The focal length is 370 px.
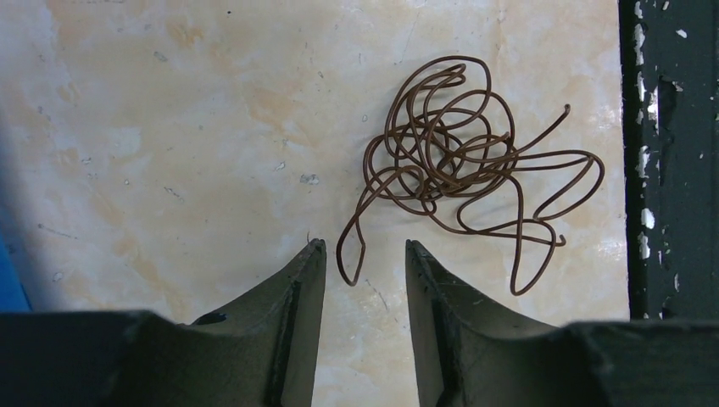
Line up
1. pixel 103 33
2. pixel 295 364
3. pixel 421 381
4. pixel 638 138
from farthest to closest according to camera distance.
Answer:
pixel 638 138 → pixel 103 33 → pixel 421 381 → pixel 295 364

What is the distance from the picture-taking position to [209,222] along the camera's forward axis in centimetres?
17.7

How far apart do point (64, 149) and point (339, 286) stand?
0.14m

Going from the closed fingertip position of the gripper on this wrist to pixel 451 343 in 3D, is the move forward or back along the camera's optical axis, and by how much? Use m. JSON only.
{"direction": "back", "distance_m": 0.082}

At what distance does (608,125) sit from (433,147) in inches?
3.72

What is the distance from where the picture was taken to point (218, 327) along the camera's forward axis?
66 millimetres

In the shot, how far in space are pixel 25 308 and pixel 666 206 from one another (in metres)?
0.31

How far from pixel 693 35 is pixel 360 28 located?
16.8 centimetres

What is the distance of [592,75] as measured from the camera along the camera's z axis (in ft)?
0.60

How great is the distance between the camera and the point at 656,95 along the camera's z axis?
0.19 meters

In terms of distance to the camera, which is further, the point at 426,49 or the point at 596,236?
the point at 596,236

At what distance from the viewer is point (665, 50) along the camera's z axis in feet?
0.60

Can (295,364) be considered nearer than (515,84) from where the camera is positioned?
Yes

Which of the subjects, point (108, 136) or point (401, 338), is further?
point (401, 338)

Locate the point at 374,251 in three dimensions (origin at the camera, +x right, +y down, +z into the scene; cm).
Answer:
(0.5, 2.4, 18.8)

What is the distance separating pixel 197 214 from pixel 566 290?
19.9 centimetres

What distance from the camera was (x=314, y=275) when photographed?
11.4 cm

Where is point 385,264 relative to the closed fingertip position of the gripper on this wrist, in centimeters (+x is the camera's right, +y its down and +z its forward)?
(1.0, 1.2, 4.0)

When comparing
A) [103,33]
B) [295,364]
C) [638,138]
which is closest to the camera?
[295,364]

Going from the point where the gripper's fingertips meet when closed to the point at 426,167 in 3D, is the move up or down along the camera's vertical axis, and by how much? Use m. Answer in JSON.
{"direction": "up", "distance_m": 0.037}

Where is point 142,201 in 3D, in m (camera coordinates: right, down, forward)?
(-0.105, -0.001, 0.172)

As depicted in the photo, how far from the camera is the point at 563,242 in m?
0.20

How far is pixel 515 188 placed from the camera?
0.19 m

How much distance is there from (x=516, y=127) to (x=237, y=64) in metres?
0.14

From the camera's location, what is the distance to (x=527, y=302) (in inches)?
7.92

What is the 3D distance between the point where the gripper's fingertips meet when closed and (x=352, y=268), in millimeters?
42

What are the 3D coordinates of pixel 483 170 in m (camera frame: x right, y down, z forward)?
(0.059, -0.016, 0.183)
